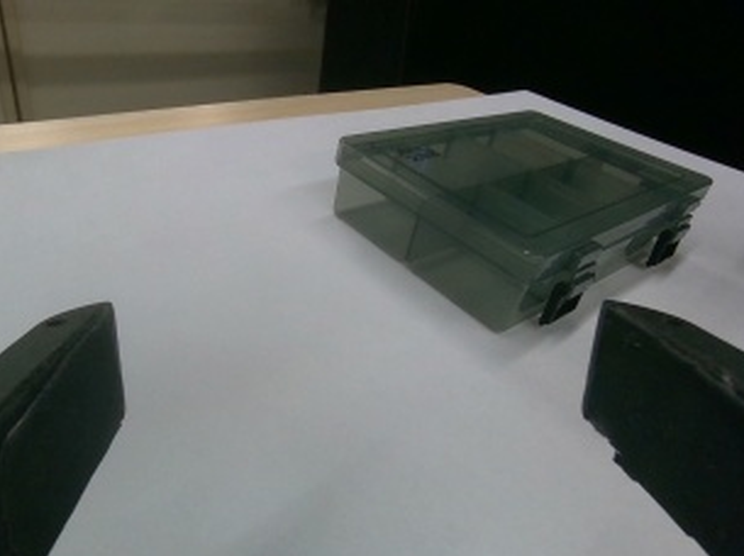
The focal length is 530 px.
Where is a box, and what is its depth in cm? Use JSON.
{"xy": [515, 206], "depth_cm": 26.7}
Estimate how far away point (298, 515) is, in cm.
16.3
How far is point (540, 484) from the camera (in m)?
0.185
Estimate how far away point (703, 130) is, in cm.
86.1
